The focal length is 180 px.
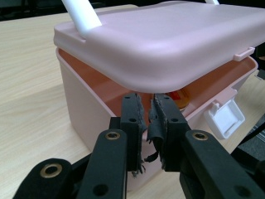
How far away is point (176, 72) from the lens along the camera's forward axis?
99 mm

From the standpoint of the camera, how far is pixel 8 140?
0.245m

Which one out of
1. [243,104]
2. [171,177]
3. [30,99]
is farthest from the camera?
[243,104]

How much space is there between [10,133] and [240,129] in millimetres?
375

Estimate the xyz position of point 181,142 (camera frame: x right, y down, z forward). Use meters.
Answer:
(0.021, 0.018, 0.075)

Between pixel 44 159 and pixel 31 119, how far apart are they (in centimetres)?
7.5

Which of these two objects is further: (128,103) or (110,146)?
(128,103)

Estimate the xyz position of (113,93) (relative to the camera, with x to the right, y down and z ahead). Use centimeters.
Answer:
(-3.3, -1.1, 31.7)

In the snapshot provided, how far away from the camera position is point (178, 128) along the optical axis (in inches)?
3.00

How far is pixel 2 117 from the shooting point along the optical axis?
0.270 meters

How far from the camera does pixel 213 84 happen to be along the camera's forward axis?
296 mm

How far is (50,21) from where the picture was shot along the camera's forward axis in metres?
0.518

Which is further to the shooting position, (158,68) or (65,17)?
(65,17)

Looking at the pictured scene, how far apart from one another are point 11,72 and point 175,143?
37.3cm

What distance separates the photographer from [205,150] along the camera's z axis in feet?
0.205

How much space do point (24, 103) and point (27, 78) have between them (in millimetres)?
64

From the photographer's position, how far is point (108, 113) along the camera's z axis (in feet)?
0.440

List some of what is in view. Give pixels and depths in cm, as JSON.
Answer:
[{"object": "pink lid", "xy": [170, 42], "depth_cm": 9.6}]
